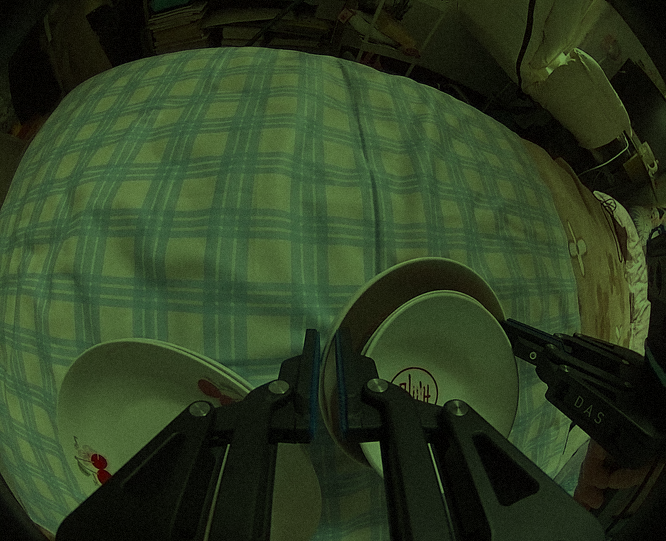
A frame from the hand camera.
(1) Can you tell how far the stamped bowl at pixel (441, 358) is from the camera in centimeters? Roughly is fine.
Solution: About 15 cm from the camera.
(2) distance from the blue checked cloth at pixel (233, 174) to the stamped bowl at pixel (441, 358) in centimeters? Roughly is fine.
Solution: approx 19 cm
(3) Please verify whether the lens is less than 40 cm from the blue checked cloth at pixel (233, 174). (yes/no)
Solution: Yes
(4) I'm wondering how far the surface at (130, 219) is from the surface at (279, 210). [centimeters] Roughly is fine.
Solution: Approximately 11 cm.
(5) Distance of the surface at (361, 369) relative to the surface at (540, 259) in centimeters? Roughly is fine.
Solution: 30 cm or so.
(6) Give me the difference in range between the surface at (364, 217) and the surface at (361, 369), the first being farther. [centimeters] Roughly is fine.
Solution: The surface at (364, 217) is farther by 10 cm.
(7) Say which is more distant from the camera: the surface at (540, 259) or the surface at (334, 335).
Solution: The surface at (540, 259) lies farther out.
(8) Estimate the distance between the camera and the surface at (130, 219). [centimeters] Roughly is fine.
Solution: Looks like 14 cm.
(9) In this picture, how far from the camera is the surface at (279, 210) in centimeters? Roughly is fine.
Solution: 17 cm from the camera.
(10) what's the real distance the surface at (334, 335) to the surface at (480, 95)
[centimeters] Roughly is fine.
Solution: Estimated: 163 cm.
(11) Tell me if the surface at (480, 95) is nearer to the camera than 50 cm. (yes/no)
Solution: No
